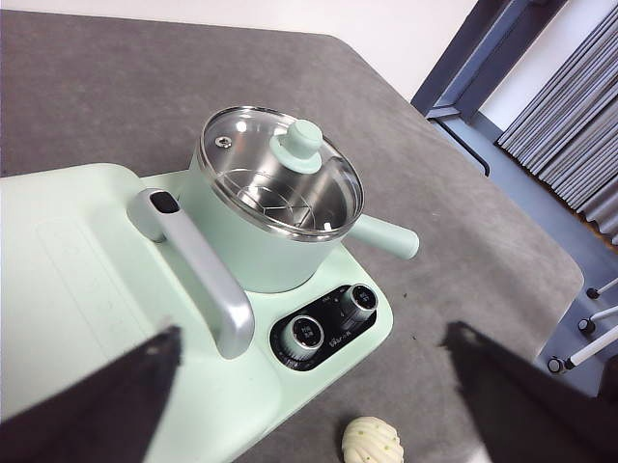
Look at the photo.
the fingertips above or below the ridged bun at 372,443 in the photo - Above
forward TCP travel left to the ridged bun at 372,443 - 18.9 cm
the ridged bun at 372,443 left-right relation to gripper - Right
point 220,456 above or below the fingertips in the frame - Below
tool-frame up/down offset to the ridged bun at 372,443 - Down by 23.5 cm
